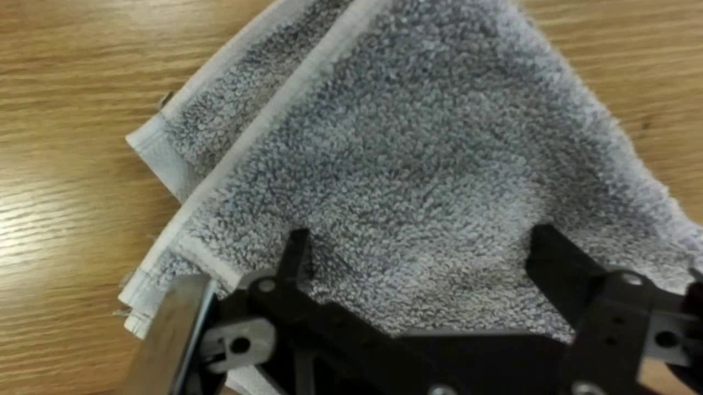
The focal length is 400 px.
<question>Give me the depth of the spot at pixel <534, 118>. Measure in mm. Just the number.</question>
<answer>150</answer>
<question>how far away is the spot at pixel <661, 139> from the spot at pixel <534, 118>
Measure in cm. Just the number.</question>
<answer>6.0</answer>
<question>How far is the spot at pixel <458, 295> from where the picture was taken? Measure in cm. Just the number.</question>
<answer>17.3</answer>
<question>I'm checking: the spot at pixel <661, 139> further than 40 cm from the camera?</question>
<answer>no</answer>
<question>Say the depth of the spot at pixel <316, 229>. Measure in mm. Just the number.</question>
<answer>161</answer>
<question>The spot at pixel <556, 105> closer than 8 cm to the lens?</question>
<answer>no</answer>
